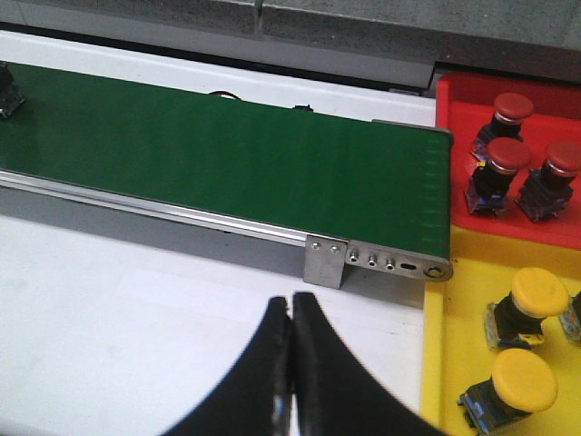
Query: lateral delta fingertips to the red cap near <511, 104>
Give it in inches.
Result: Right 8.5 inches.
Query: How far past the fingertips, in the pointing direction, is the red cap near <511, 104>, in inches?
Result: About 14.0 inches.
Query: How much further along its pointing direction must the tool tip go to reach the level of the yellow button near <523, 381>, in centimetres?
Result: About 12.0 centimetres.
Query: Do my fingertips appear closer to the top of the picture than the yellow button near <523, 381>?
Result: Yes.
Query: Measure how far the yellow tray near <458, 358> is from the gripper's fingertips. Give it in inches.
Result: About 11.3 inches.
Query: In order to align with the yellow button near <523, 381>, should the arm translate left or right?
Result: Right.
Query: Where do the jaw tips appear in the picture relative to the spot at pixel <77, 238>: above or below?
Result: Below.
